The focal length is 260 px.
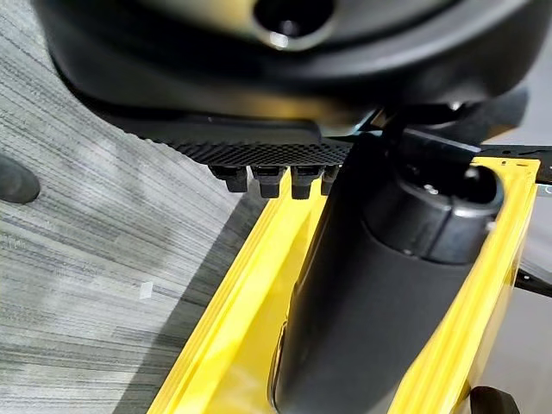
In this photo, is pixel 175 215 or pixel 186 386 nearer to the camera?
pixel 186 386

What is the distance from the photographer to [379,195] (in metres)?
0.064

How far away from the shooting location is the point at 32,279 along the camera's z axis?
46.6cm

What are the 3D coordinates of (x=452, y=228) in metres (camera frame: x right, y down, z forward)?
(0.038, 0.002, 0.061)

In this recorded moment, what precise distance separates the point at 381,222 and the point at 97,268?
63.0 centimetres

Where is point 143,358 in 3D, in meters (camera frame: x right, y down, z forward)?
(-0.358, 0.340, 0.645)

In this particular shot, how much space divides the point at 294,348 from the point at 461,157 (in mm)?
82

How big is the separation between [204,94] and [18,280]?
62.3 cm

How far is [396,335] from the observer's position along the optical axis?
7.8cm

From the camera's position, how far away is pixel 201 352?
524 millimetres

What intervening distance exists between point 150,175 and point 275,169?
48.6cm

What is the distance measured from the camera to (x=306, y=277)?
91mm

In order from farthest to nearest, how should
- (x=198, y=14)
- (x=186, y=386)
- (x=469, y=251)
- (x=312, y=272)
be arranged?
(x=186, y=386) > (x=312, y=272) > (x=469, y=251) > (x=198, y=14)

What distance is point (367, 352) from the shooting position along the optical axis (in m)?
0.082

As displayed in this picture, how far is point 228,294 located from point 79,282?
0.290 m

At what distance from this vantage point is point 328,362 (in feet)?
0.292

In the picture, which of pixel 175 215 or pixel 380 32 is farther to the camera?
pixel 175 215

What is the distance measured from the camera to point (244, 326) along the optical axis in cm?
57.6

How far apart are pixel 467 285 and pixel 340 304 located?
1.134 feet

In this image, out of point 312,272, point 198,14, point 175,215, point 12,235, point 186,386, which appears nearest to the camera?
point 198,14

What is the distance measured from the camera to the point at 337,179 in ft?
0.248

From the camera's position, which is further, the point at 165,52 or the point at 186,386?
the point at 186,386

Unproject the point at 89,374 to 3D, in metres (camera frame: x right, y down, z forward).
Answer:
(-0.436, 0.336, 0.566)
